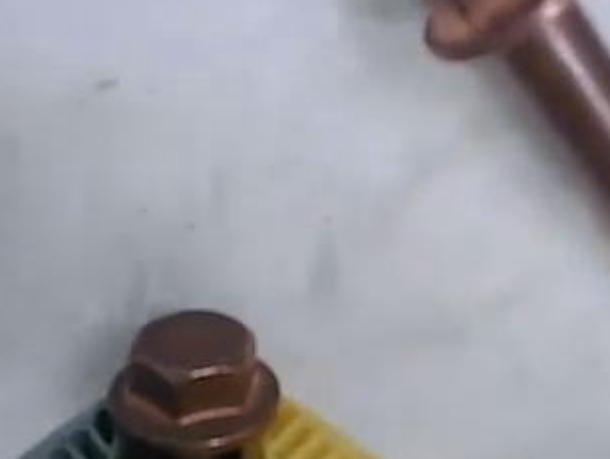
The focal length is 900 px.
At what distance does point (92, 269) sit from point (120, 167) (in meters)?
0.015

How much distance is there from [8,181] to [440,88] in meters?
0.055

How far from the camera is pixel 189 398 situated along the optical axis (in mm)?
105

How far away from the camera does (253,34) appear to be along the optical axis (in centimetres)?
10.7

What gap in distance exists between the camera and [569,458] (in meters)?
0.132

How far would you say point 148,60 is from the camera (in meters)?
0.108

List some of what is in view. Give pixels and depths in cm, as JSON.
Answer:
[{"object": "copper bolt", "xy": [193, 382], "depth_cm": 10.5}]

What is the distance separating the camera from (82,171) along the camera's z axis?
113mm

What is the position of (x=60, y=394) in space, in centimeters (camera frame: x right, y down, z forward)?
(-3.5, 2.4, 12.6)

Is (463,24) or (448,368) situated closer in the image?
(463,24)

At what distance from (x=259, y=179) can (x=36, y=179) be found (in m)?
0.029

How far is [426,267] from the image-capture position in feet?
0.392

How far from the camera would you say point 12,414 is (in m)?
0.127

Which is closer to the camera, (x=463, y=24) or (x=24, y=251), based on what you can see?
(x=463, y=24)

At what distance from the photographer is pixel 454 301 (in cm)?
12.2

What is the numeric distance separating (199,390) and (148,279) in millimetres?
20

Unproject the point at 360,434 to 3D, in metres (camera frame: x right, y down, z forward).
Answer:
(0.008, 0.030, 0.130)
